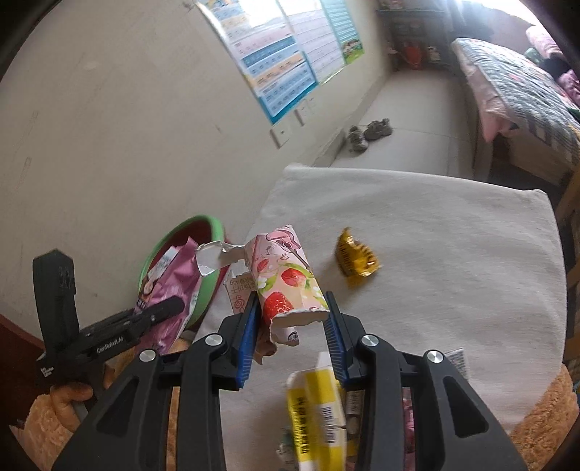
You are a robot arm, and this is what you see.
Say which is nearer to the lens: the bag seen at (167,286) or the floor seen at (417,145).
the bag
Between the torn pink strawberry carton seen at (286,279) and the white cloth seen at (453,254), what's the distance (m)?
0.246 m
Under 0.4 m from the camera, the yellow-and-white carton seen at (319,409)? Reply YES or NO.
YES
Quick one: how much further out is point (461,162) than the white cloth seen at (453,254) (m)?
0.542 m
Does the torn pink strawberry carton seen at (286,279) appear closer to the camera than point (340,351) in this picture? Reply YES or NO.
NO
